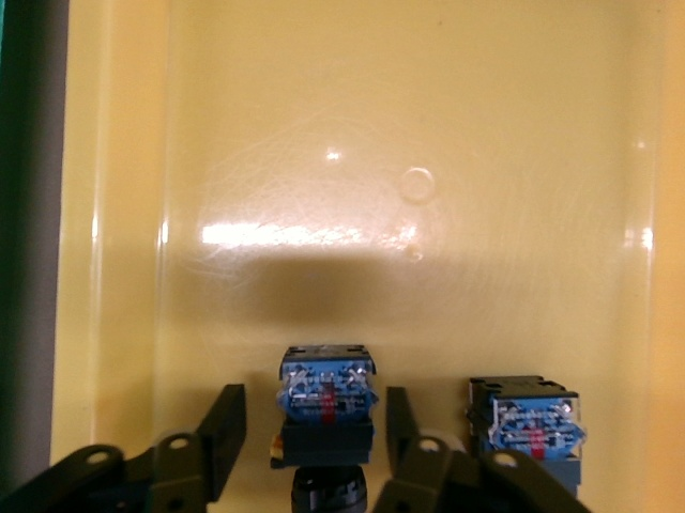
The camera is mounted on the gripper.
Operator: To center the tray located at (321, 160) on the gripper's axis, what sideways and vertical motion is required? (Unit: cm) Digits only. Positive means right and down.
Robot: [0.1, -9.9]
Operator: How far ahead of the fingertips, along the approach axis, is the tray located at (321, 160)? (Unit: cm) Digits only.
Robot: 2.6
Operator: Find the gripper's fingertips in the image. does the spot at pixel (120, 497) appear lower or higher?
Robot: Lower.
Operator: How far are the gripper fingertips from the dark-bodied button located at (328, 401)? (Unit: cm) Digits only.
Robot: 1.7
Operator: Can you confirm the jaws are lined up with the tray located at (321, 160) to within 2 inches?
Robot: No.
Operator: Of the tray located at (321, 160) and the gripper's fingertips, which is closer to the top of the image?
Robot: The tray located at (321, 160).
